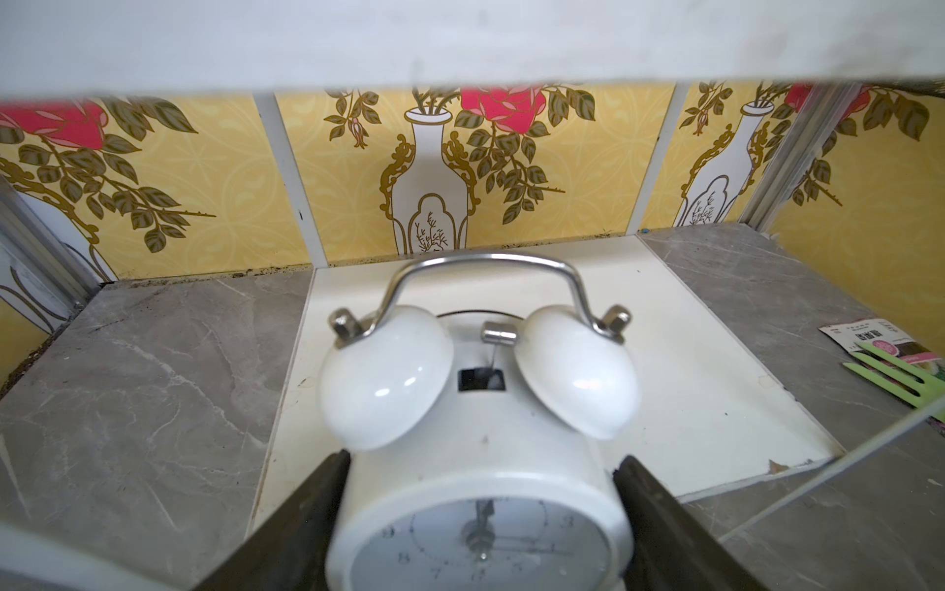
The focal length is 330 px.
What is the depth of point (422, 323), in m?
0.081
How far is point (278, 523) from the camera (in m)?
0.067
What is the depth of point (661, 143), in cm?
26.4
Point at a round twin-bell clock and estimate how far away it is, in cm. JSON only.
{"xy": [470, 405], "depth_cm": 7.8}
